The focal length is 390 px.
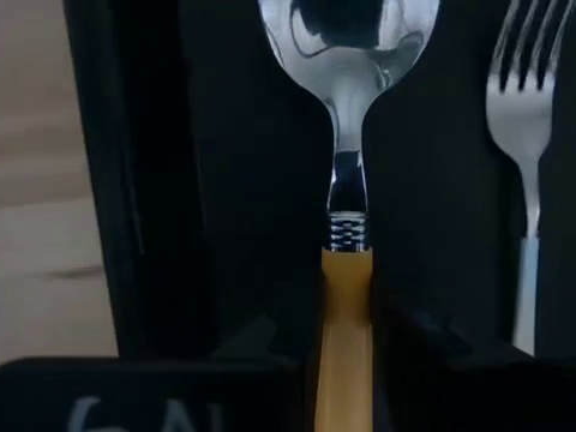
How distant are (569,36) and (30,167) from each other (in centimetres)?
15.5

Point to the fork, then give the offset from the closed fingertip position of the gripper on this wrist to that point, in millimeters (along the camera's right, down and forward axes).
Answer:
[525, 143], offset (51, -41, 0)

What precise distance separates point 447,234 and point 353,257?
0.130 feet

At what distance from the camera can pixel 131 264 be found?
0.367 feet

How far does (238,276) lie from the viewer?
0.125 metres

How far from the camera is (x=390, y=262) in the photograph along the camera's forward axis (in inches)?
4.64

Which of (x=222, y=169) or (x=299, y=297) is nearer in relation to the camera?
(x=299, y=297)

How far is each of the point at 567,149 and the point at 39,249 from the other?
6.09 inches

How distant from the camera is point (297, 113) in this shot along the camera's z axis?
0.366 feet

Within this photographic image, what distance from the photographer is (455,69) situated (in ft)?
0.357

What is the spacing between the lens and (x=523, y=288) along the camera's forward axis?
0.114m

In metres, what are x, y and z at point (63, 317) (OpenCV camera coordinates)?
(-0.063, 0.028, 0.112)

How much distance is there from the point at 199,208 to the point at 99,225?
28 millimetres

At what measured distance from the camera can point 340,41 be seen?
0.300 ft

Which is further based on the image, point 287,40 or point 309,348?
point 287,40

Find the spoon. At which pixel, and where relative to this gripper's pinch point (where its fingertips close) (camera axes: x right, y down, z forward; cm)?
(347,120), offset (-0.3, -4.4, -1.4)

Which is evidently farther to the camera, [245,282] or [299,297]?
[245,282]

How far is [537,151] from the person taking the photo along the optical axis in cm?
10.8

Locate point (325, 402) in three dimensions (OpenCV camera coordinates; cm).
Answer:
(1.0, 4.7, 9.7)
